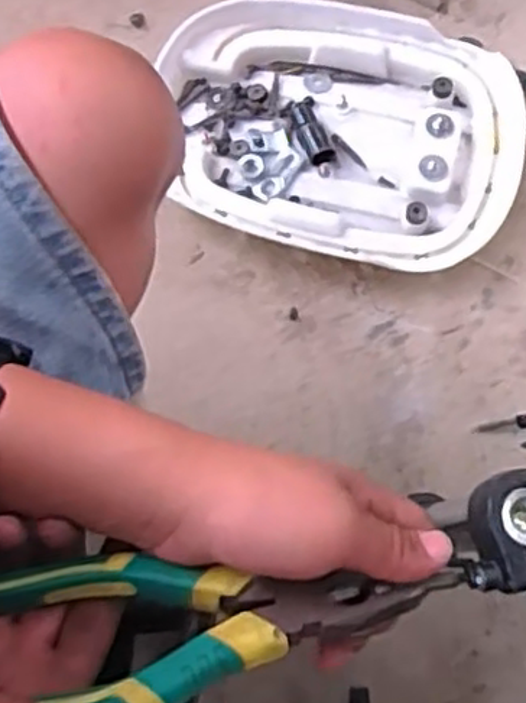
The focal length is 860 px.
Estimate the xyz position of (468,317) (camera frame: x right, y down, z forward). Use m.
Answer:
(0.191, -0.034, 0.812)

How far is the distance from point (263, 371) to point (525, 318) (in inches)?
9.72

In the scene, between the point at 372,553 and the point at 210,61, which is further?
the point at 210,61

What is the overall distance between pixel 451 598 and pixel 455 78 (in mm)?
498

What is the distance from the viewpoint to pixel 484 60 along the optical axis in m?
0.865

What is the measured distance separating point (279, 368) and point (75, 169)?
44.3 cm

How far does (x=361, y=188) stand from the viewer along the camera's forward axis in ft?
2.772

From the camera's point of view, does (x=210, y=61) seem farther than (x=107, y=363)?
Yes

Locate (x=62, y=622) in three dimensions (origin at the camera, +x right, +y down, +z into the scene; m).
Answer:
(-0.087, 0.115, 0.386)

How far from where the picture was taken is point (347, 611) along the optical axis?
0.375 m

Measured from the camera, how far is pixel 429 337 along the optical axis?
2.655ft

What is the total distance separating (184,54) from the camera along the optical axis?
0.871 metres

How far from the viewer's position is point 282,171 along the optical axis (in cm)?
84.7

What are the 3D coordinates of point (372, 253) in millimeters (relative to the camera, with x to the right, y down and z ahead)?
(102, -93, 806)

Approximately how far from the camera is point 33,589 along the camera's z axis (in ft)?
1.243

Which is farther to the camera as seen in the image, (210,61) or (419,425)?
(210,61)

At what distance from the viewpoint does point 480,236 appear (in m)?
0.812

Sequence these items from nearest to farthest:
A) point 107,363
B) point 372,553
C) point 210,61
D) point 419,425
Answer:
point 372,553 → point 107,363 → point 419,425 → point 210,61

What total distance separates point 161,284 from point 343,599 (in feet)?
1.629

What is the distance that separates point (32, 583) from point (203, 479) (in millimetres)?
91

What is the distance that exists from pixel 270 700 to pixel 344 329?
1.042ft

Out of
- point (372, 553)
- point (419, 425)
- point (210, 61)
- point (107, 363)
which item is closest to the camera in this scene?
point (372, 553)

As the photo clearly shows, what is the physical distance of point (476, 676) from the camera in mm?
727
